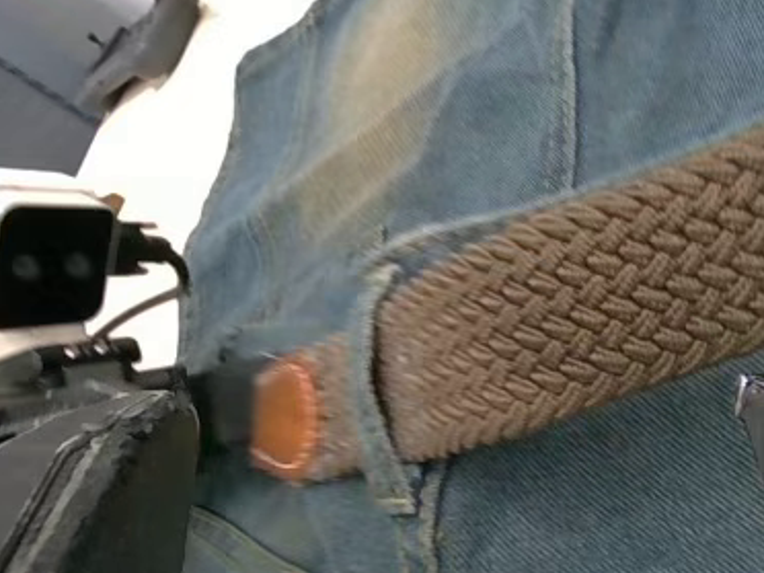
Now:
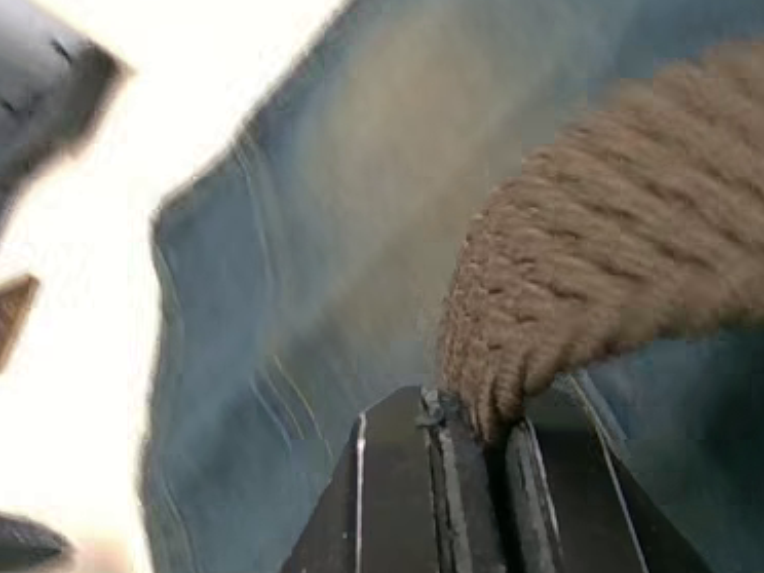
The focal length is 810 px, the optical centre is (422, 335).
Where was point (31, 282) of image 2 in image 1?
[115, 199]
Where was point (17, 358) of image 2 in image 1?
hidden
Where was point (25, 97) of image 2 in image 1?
[112, 31]
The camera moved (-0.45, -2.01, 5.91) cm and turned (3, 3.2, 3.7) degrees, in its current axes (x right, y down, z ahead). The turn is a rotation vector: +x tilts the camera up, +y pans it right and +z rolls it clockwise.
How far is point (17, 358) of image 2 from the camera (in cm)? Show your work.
Same point in image 1: hidden, so can't triangulate
Depth ≈ 54.2 cm
